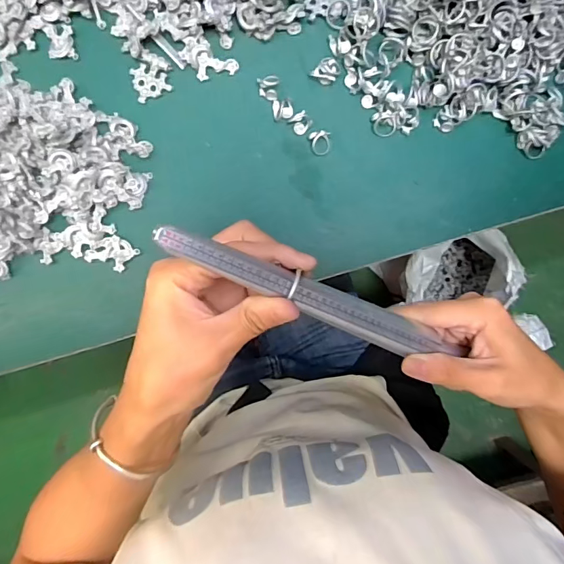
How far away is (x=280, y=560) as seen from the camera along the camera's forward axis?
8.98 inches

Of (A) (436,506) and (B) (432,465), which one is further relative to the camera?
(B) (432,465)

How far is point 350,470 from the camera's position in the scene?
0.265 metres

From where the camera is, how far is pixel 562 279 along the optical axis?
1180 millimetres

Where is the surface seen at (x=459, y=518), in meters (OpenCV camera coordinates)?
(0.094, 0.126, 0.235)

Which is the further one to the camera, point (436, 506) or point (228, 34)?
point (228, 34)

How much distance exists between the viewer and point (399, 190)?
430 mm

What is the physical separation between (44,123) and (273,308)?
32.6 centimetres

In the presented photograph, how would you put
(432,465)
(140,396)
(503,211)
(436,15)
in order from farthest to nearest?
(503,211), (436,15), (432,465), (140,396)

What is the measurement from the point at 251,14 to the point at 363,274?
0.796 meters

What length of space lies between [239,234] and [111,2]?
0.320 m

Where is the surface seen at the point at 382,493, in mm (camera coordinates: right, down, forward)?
(57, 120, 250)

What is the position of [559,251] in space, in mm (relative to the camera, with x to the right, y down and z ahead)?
(720, -80, 1146)

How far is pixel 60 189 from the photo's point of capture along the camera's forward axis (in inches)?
15.70

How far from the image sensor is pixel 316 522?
241mm

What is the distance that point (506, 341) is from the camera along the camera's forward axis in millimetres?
269

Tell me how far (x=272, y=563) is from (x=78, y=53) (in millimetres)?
453

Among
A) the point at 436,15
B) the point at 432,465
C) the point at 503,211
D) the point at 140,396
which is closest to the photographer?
the point at 140,396

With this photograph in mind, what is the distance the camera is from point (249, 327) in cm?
22.2

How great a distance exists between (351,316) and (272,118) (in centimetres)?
25.8

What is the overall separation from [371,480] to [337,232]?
0.240m

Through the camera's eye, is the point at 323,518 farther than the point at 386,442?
No

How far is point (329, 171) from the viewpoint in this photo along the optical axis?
16.74 inches
